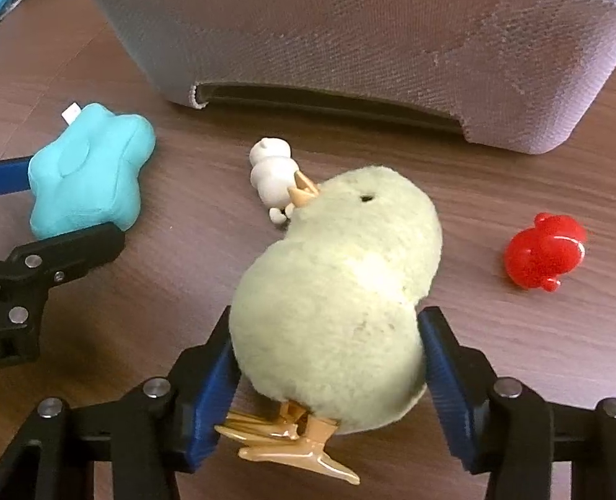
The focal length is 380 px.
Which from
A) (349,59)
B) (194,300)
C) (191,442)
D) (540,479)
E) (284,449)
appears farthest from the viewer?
(194,300)

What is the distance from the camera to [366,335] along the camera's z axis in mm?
85

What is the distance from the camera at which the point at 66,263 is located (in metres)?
0.128

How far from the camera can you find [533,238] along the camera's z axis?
11.1cm

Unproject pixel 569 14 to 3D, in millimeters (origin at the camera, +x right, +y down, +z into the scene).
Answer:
(70, -62, 69)

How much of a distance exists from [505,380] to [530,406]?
0.40 inches

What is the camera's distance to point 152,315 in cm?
14.4

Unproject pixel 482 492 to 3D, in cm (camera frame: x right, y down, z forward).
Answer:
(5.7, 8.5, 10.1)

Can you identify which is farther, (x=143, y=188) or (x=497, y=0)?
(x=143, y=188)

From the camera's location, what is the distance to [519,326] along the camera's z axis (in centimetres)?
12.1

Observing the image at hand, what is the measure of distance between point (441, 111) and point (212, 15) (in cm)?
9.4

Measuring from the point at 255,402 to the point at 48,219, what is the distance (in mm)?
118

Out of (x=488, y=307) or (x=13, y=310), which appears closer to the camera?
(x=13, y=310)

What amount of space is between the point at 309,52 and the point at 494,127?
79mm

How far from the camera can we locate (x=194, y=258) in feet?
0.497

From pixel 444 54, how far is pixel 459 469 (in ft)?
0.454

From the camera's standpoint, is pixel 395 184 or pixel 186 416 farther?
pixel 395 184

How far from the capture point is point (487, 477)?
0.336 ft

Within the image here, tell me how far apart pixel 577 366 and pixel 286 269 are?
0.114m

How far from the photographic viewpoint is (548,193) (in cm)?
14.0

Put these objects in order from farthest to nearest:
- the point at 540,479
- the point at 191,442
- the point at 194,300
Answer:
the point at 194,300 > the point at 191,442 > the point at 540,479

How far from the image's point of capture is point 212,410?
0.082 m

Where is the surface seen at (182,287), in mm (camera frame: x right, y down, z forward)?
(-50, 16, 147)
